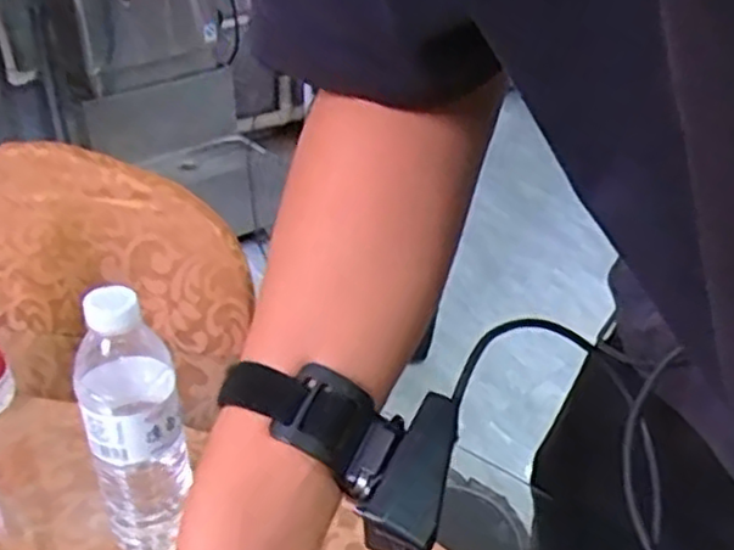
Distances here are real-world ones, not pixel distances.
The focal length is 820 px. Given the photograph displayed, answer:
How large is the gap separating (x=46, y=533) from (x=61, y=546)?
18 millimetres

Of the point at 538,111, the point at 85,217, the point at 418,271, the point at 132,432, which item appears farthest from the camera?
the point at 85,217

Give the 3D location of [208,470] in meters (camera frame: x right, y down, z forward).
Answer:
(-0.065, 0.081, 0.334)

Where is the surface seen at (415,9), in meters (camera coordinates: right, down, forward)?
(0.017, -0.095, 0.297)

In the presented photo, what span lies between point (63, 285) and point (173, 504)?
0.293 metres

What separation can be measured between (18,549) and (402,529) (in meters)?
0.398

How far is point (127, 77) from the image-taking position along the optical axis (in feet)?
6.439

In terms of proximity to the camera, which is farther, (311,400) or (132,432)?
(132,432)

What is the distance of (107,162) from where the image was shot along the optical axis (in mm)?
753

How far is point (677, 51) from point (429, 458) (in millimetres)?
189

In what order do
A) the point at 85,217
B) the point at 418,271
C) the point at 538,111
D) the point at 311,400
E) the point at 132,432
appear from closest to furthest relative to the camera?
the point at 538,111 < the point at 311,400 < the point at 418,271 < the point at 132,432 < the point at 85,217

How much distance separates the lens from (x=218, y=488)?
326 millimetres

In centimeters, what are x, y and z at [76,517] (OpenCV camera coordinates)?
(-22.6, 18.9, 63.1)

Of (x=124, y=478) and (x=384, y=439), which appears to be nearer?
(x=384, y=439)

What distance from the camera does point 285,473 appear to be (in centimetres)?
32.9

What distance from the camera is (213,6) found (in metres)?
2.163

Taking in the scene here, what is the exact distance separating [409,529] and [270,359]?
92mm

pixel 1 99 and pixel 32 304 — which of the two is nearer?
pixel 32 304

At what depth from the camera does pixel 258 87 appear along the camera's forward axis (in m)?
2.490

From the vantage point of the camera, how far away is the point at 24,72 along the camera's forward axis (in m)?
1.956

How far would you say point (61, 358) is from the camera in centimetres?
79.9

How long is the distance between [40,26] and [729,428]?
1617 mm

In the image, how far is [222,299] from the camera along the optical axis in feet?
2.617
